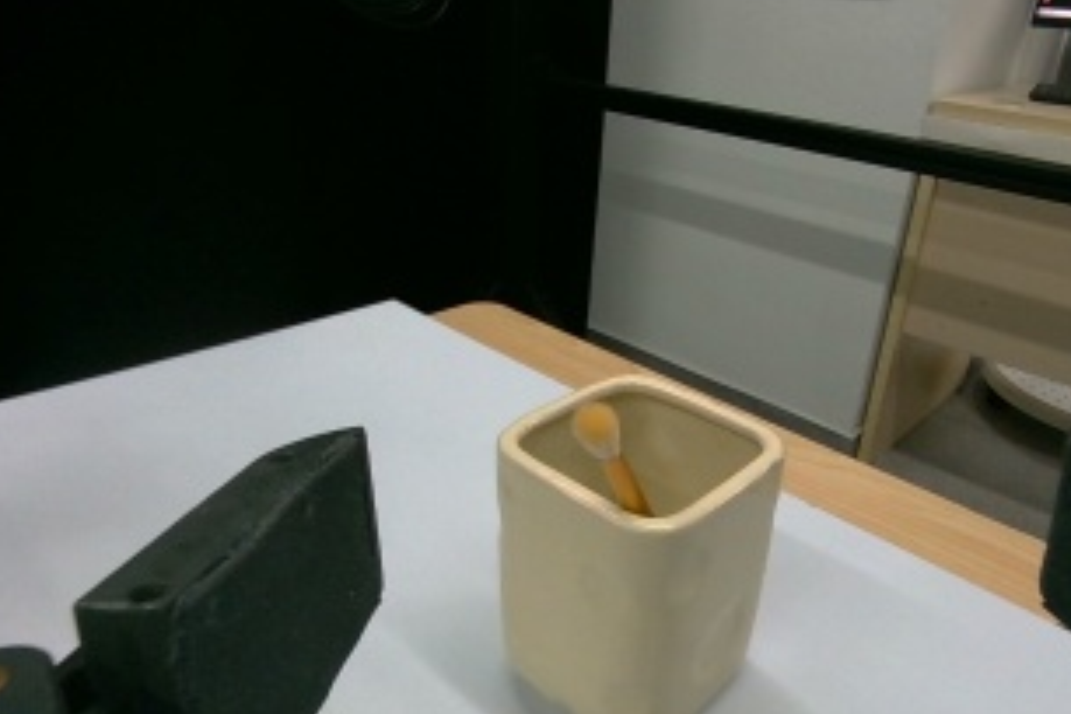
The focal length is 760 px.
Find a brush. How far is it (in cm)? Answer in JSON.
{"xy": [593, 425], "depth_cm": 19.7}
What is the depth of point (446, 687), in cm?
29.5
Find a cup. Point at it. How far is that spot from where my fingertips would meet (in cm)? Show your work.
Where the fingertips would meet: pixel (706, 456), depth: about 11.2 cm
Cup: pixel (628, 586), depth: about 22.8 cm
Forward = object depth - fingertip depth = 22.8 - 11.2 = 11.6 cm
Right of the fingertips: about -1.4 cm
Down from the fingertips: about 4.6 cm
Total distance = sqrt(forward^2 + right^2 + down^2) = sqrt(11.6^2 + (-1.4)^2 + 4.6^2) = 12.6 cm
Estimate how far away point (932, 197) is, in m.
1.337
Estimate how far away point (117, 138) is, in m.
0.931
